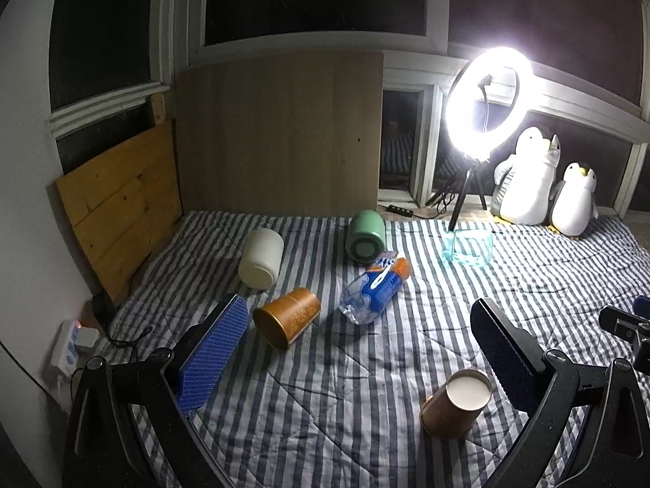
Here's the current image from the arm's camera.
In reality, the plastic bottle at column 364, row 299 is 58 millimeters wide.
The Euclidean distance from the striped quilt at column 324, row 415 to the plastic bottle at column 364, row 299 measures 174 millimeters.
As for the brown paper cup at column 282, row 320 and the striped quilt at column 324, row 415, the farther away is the brown paper cup.
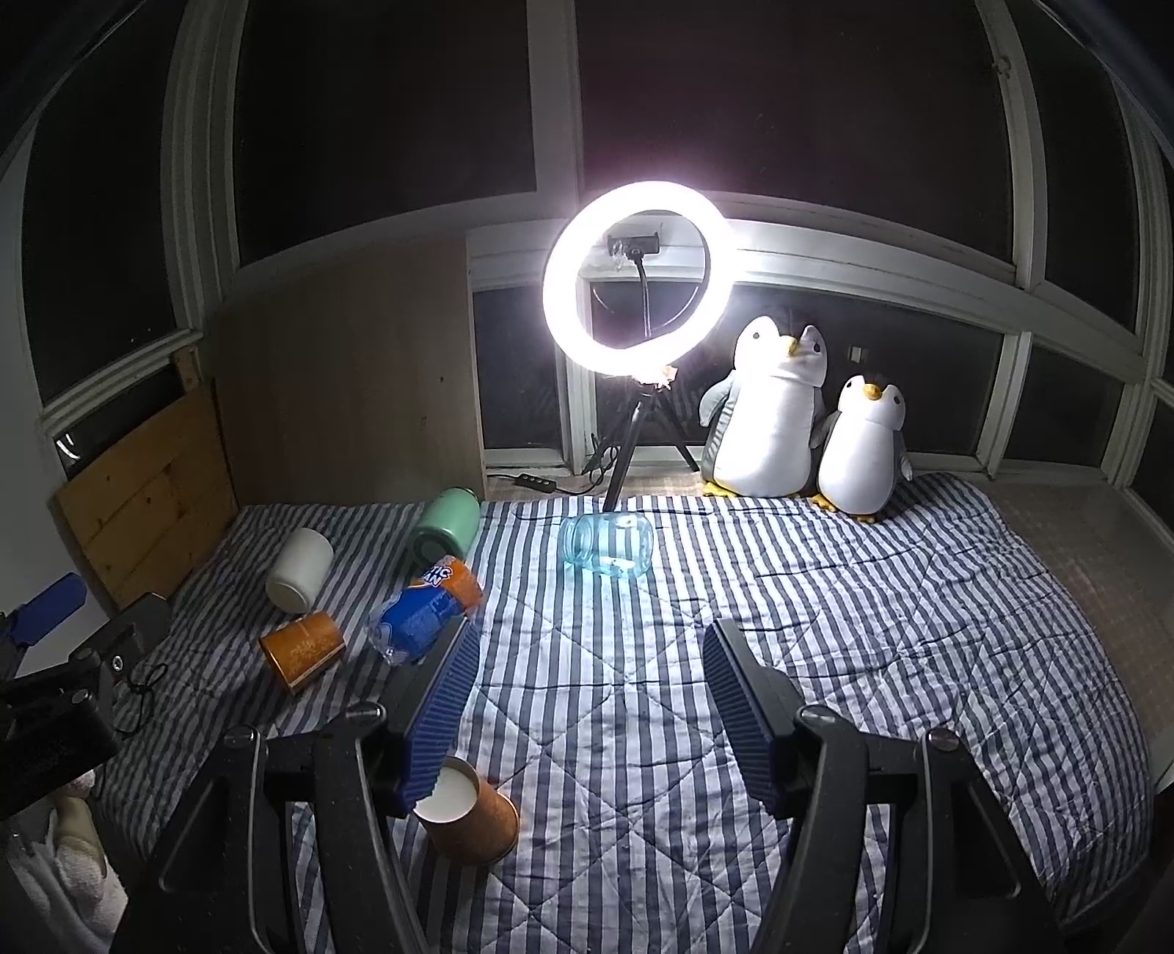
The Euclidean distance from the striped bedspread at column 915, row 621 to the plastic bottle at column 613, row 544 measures 381 millimeters.
